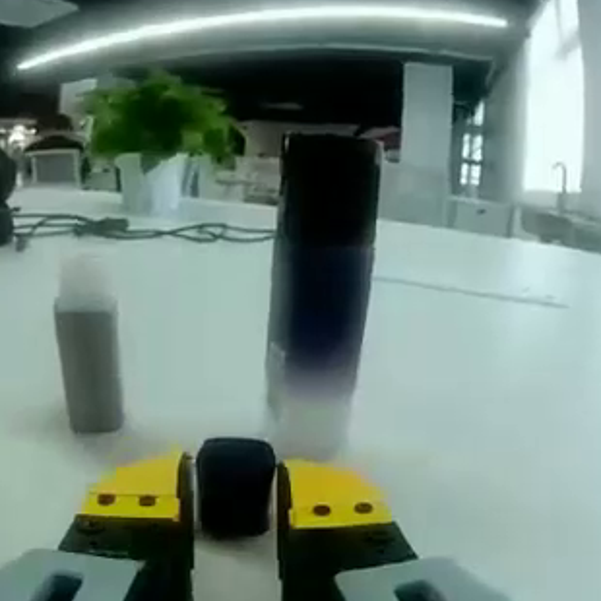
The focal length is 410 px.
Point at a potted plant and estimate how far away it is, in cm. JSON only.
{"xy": [158, 134], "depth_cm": 78.6}
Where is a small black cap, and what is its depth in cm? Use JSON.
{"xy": [235, 485], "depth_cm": 10.0}
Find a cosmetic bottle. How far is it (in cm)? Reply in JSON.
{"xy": [88, 347], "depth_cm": 15.2}
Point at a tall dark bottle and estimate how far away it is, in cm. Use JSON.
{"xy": [322, 293], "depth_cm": 13.8}
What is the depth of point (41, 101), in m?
4.096
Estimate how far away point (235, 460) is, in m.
0.102
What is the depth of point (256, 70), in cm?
460.0
